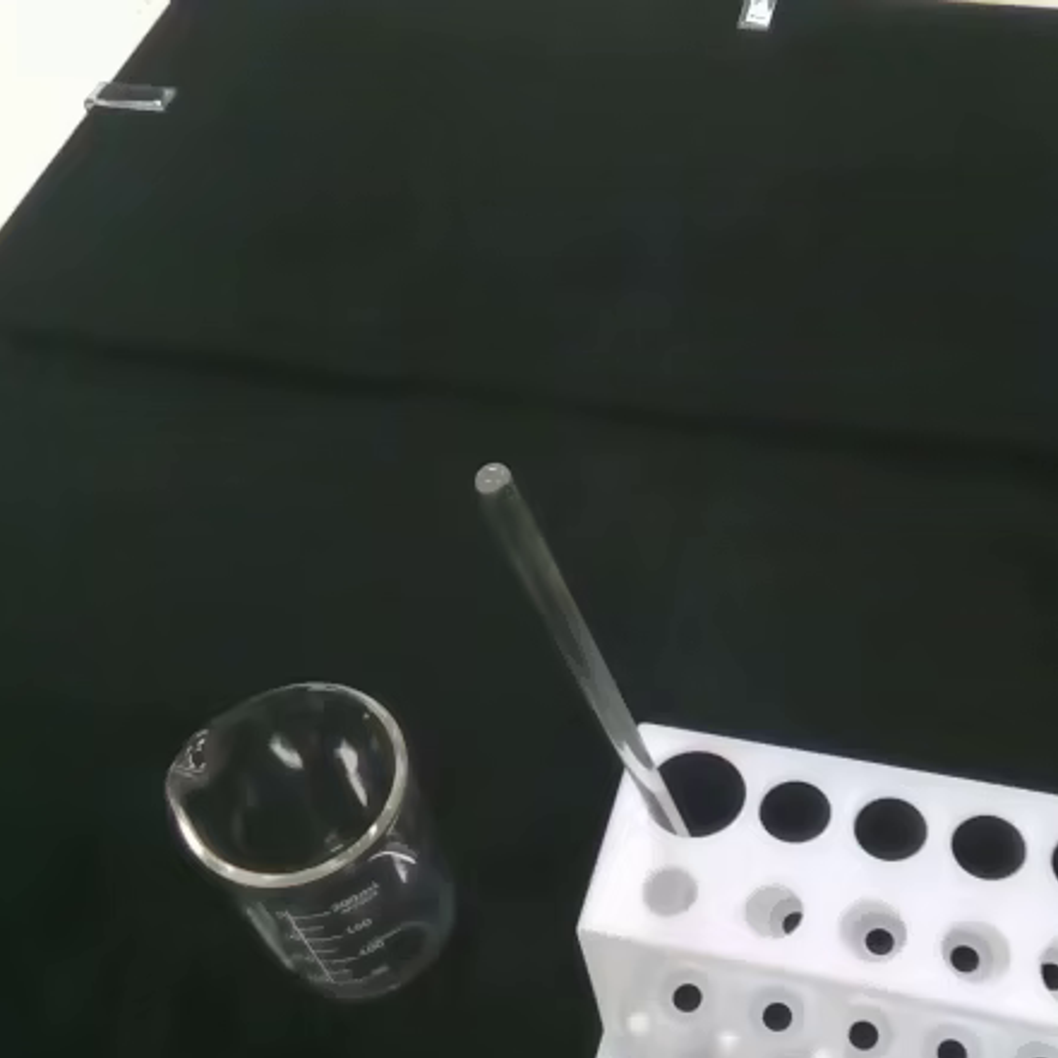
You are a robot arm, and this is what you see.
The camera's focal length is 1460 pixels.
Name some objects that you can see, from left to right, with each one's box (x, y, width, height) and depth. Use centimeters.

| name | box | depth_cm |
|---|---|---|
| glass beaker | [166, 684, 287, 314] | 48.5 |
| glass stirring rod | [475, 463, 214, 372] | 31.7 |

